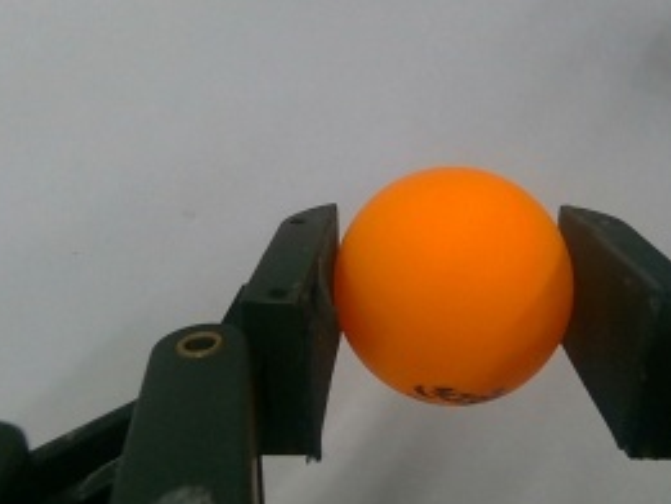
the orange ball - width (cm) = 3.8
